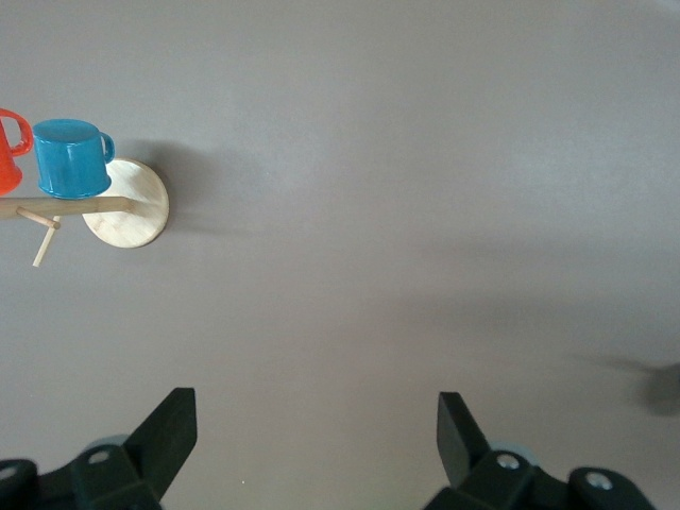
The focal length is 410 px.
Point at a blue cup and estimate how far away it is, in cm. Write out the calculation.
Position in the image: (71, 154)
Edge pixels: (73, 120), (73, 199)
Size in the image = 199 - 120 = 79 px
Physical size: about 9.0 cm
Distance from the camera = focal length * physical size / size in the image = 410 * 9.0 / 79 = 46.7 cm
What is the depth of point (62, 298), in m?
0.631
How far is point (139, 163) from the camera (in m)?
0.584
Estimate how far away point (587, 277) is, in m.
0.594
